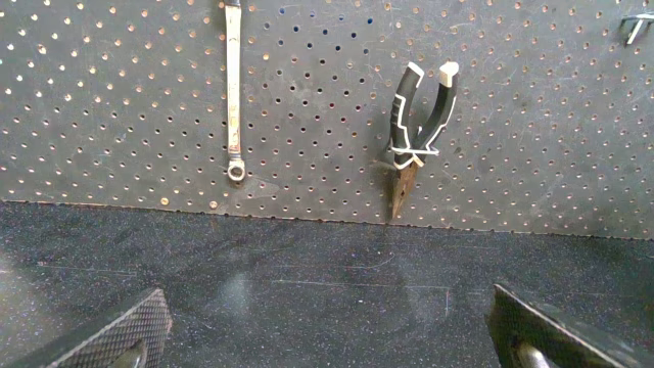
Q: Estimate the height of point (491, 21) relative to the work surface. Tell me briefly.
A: Its height is 8.7 in.
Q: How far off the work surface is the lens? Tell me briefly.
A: The camera is at 9.0 in.
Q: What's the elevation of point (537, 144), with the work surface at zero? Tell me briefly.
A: Its height is 4.5 in.
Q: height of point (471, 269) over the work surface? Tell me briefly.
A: It's 0.0 in up.
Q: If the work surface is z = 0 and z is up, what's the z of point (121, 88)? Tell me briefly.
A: It's 5.1 in up.
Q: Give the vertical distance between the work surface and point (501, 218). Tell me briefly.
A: Its height is 0.9 in.
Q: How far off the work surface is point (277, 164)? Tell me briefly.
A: It's 2.6 in up.
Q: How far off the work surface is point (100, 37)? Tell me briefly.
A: It's 6.8 in up.
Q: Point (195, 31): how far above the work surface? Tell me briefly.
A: It's 7.3 in up.
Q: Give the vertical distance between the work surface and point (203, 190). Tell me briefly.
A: Its height is 1.1 in.
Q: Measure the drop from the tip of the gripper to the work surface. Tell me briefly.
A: I'd estimate 5.9 in.
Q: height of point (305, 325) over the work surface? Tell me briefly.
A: It's 0.0 in up.
